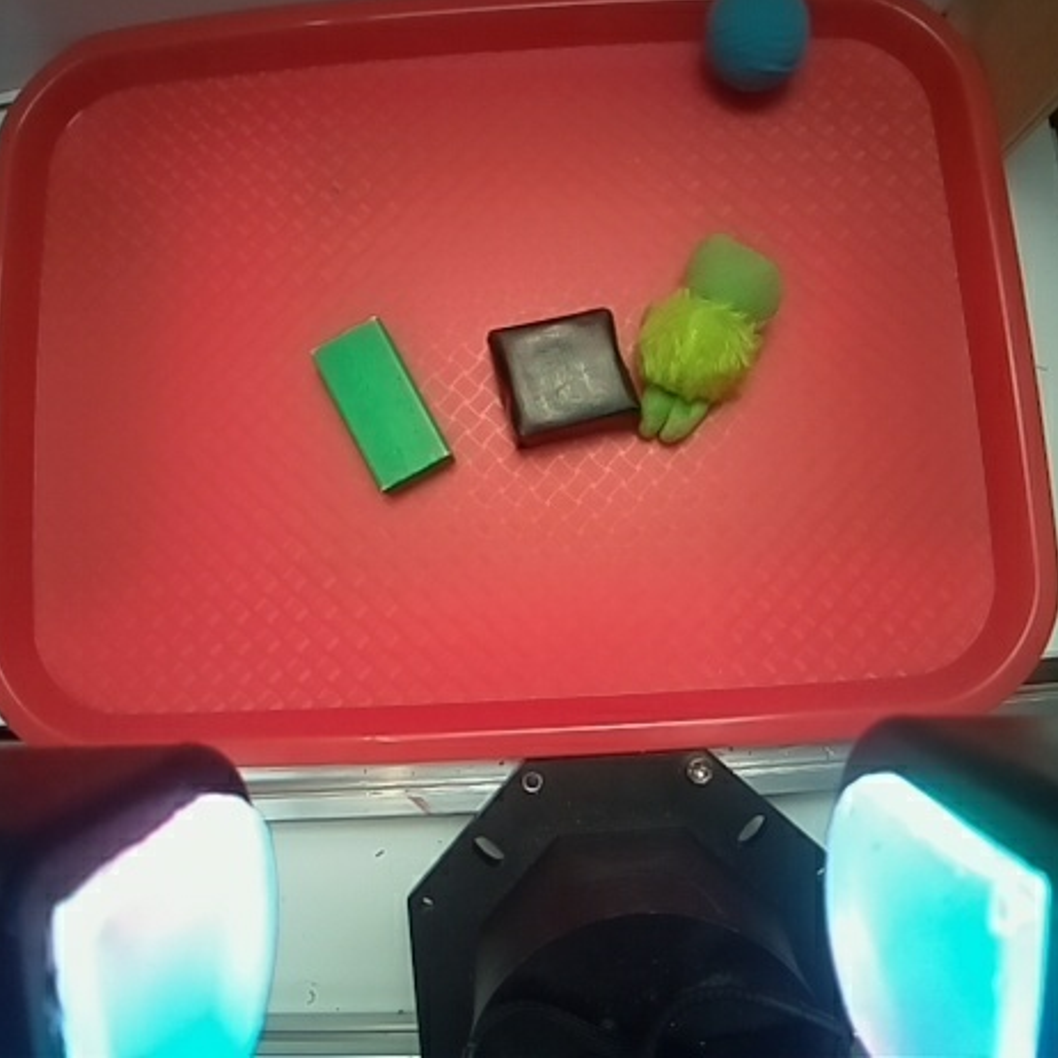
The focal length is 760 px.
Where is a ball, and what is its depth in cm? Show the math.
Pixel: (759, 33)
Endpoints: (706, 35), (809, 35)
Apparent span = 809 - 706 = 103 px
Physical span ≈ 4.1 cm
Distance = focal length · physical span / apparent span = 760 · 4.1 / 103 = 30.3 cm
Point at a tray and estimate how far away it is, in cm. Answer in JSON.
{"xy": [168, 188], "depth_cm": 30.2}
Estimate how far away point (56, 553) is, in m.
0.288
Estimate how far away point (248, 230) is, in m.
0.300
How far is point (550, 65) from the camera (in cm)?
30.9
